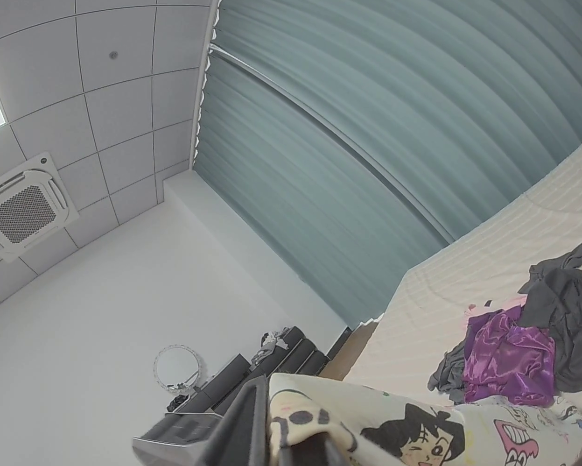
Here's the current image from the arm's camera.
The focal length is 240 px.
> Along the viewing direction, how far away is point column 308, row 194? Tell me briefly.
Roughly 7.1 ft.
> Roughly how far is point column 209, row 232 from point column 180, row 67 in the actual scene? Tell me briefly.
5.7 ft or so.
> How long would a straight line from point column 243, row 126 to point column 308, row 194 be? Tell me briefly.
Just about 2.9 ft.
